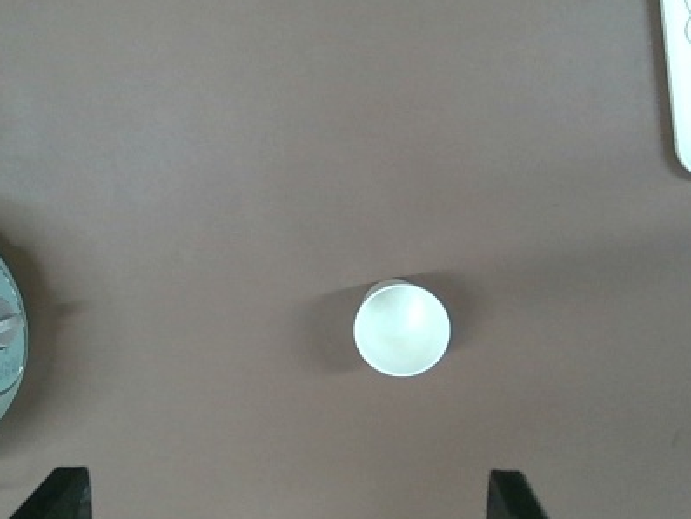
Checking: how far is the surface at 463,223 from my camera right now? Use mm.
The surface at 463,223 sits about 623 mm away.
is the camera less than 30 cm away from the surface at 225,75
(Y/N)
N
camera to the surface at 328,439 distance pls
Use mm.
Depth: 651 mm.
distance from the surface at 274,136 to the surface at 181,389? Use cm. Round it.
25 cm or so.
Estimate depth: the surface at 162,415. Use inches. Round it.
25 in from the camera.
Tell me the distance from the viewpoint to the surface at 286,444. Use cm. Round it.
Its depth is about 65 cm.
